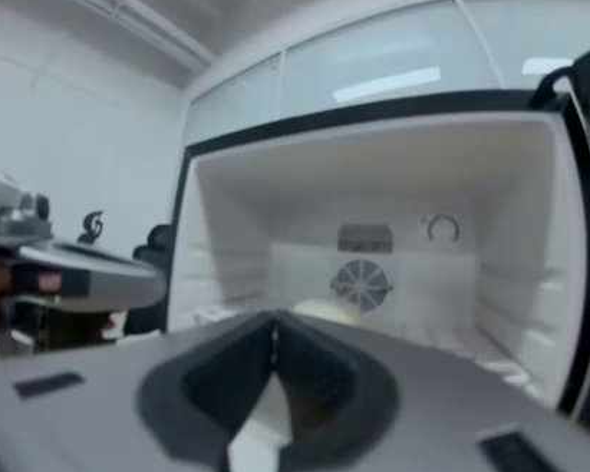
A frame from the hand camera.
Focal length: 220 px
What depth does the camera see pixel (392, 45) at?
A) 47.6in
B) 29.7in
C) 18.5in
B
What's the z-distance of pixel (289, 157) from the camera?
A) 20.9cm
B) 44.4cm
A
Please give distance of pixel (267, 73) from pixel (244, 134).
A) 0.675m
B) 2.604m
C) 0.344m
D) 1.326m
D
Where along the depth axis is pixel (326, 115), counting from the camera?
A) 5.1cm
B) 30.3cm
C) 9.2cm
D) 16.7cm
D
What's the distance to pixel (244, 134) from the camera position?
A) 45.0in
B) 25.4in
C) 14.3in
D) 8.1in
D
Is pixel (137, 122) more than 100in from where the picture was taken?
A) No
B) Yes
A
